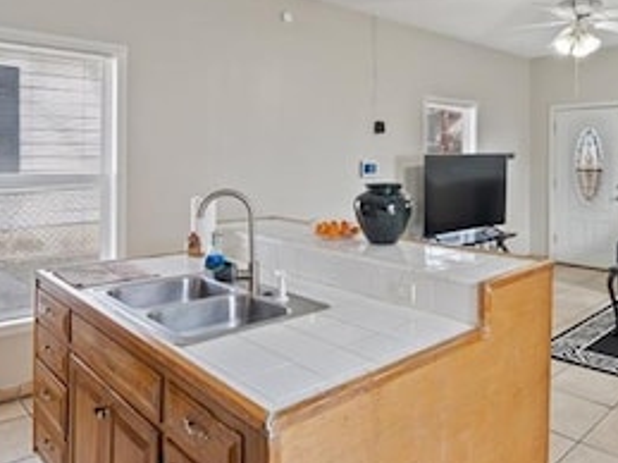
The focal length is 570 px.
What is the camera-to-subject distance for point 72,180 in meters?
3.60

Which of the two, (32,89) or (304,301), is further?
(32,89)

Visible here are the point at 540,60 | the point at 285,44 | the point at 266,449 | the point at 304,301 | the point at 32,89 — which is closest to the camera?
the point at 266,449

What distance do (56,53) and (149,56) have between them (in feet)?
1.64

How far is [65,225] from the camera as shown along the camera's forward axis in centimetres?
363

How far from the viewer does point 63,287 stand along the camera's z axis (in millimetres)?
2370

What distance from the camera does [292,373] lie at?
145cm

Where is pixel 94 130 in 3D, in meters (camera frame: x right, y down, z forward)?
(-1.22, -0.64, 3.62)

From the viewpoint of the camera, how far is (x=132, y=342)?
5.87 ft

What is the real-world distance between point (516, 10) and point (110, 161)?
3317 millimetres

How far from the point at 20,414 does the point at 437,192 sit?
137 inches

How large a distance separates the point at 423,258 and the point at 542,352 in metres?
0.51

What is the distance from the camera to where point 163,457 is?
1.66 meters

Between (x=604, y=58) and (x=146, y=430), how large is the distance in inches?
235

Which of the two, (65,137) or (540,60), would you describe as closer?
(65,137)

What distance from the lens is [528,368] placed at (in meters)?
1.85

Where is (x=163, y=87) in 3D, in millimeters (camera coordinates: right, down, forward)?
(-875, -951, 3750)

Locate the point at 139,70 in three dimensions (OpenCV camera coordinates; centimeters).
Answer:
(-99, -102, 364)

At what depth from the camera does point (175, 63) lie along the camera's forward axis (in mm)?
3779

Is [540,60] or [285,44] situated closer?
[285,44]

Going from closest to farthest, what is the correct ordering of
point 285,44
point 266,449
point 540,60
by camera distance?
point 266,449
point 285,44
point 540,60

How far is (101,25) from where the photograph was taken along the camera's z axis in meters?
3.47

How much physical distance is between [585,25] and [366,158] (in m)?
2.18
